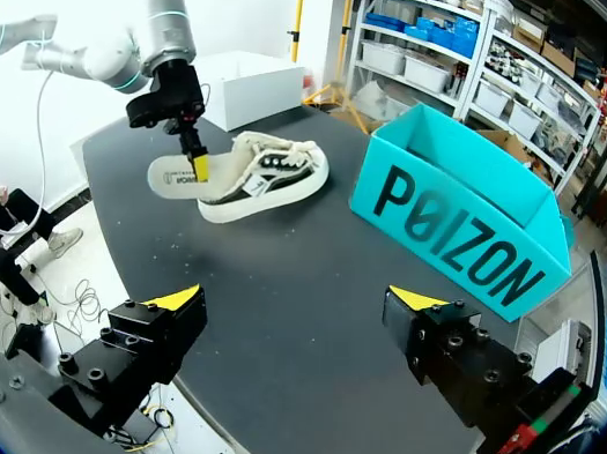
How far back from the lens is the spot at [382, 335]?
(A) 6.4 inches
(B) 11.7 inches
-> B
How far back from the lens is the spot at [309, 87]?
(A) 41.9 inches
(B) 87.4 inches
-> B
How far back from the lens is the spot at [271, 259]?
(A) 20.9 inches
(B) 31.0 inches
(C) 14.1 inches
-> C
